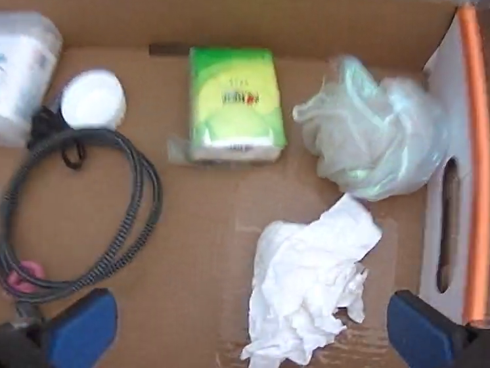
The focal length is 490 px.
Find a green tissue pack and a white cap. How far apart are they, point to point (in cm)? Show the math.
Green tissue pack: pixel (235, 94), depth ≈ 27.2 cm
White cap: pixel (92, 100), depth ≈ 29.2 cm
Difference across the image ≈ 9.0 cm
Depth difference = 29.2 − 27.2 = 2.0 cm
Distance = √(difference across the image² + depth difference²) = √(9.0² + 2.0²) = 9.2 cm
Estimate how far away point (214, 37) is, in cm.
29.1
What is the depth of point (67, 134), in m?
0.284
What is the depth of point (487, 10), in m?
0.312
